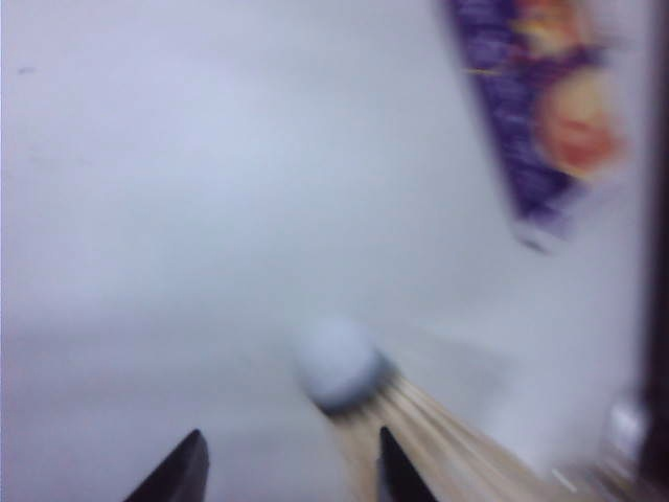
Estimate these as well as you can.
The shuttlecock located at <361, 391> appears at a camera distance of 16 cm.
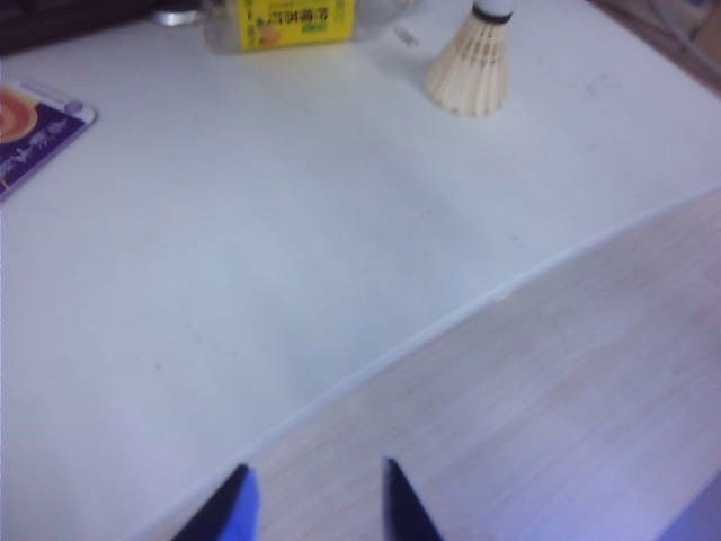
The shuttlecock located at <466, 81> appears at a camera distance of 36 cm.
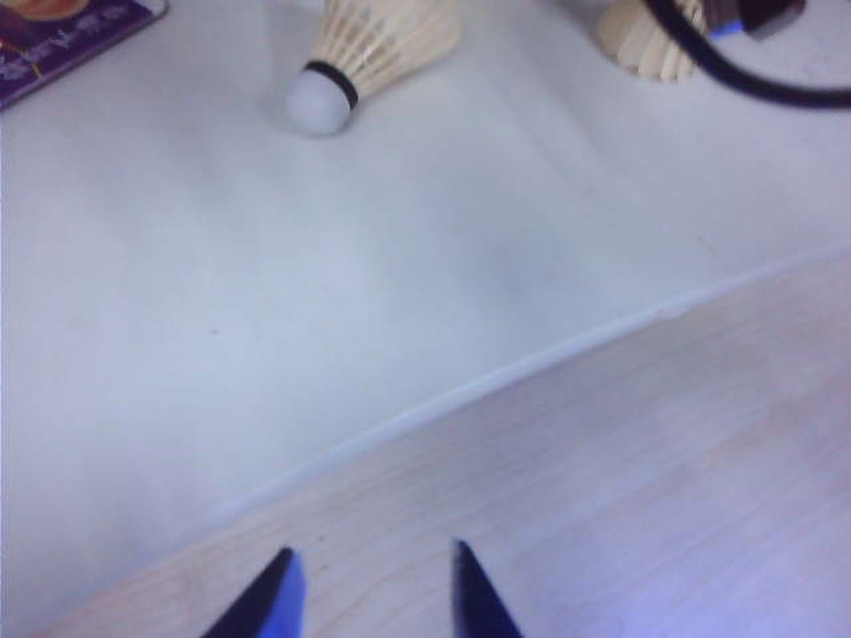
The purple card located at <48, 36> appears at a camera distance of 26 cm.
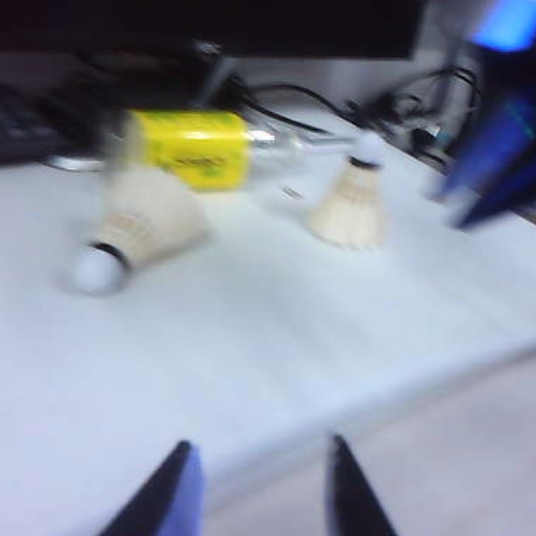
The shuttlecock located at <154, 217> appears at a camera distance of 39 cm.
